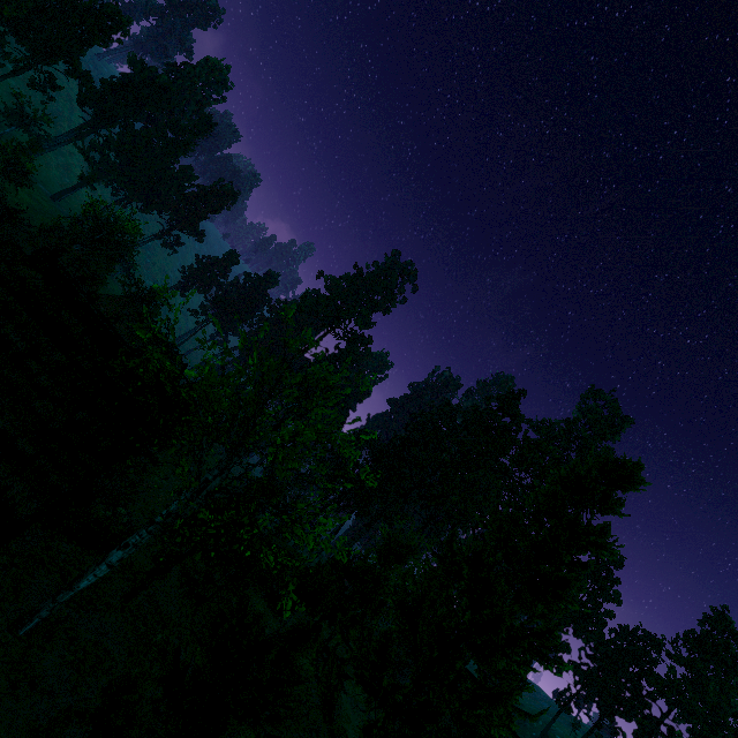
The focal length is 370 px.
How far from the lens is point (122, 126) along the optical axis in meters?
68.6

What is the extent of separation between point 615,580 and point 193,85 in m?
117

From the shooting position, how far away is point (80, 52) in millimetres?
61469

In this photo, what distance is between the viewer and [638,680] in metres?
50.1

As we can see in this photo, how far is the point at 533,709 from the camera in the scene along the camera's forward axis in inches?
2657

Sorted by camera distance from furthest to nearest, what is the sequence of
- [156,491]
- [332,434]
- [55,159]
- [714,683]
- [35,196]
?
[55,159] → [35,196] → [714,683] → [156,491] → [332,434]

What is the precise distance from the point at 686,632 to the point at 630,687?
34.9ft

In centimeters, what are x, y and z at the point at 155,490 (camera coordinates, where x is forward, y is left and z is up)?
(3256, 1888, -1074)

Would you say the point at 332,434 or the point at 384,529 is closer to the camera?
the point at 332,434

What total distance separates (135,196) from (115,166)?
24.3ft

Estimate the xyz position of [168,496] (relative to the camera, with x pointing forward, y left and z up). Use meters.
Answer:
(34.22, 18.55, -11.82)

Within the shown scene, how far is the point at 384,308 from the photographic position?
258 ft

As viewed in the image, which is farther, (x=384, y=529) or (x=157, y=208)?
(x=157, y=208)

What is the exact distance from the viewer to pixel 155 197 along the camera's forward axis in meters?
73.5

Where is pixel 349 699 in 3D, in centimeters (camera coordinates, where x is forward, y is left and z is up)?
(3416, 176, -3058)

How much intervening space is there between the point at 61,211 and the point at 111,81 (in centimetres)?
2530

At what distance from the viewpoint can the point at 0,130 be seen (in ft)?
211

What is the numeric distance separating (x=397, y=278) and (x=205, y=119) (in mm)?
48520

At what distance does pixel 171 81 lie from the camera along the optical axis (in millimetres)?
70312

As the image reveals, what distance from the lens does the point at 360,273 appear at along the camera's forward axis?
248 ft

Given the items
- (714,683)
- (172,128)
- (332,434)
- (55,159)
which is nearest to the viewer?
(332,434)

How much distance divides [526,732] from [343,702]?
52.1 meters

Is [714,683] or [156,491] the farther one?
[714,683]
